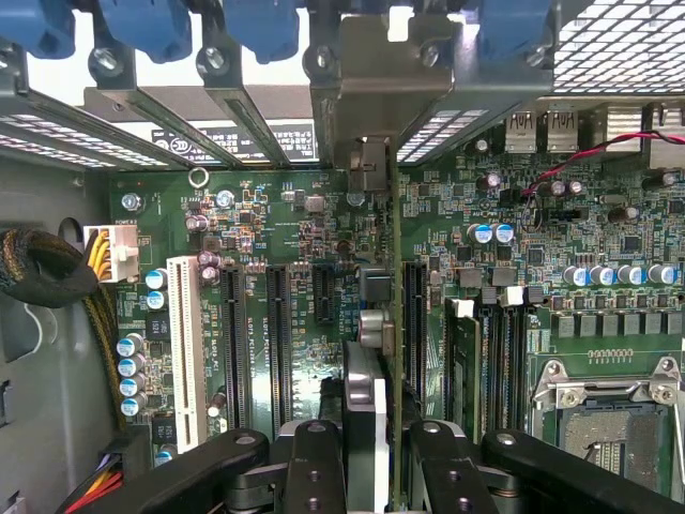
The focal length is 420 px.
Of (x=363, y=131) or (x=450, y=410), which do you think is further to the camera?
(x=450, y=410)

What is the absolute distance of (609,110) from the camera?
0.16 m

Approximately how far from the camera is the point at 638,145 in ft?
0.54

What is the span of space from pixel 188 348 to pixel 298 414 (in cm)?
5.8

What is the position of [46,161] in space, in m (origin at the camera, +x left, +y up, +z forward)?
(0.104, 0.035, 0.147)

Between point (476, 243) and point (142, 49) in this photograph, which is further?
point (476, 243)

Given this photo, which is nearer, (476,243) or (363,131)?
(363,131)

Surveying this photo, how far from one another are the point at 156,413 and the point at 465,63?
19.0cm

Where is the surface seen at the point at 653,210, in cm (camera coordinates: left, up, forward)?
(-14.5, 2.4, 19.4)

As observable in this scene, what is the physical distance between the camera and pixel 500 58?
78 mm

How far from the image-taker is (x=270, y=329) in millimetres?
192

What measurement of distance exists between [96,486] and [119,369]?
0.150 ft

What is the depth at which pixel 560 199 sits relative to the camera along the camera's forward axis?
190 mm

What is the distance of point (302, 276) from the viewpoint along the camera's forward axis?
19.2 centimetres

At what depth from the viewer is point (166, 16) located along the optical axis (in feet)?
0.22

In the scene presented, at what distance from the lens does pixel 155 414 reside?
0.631ft
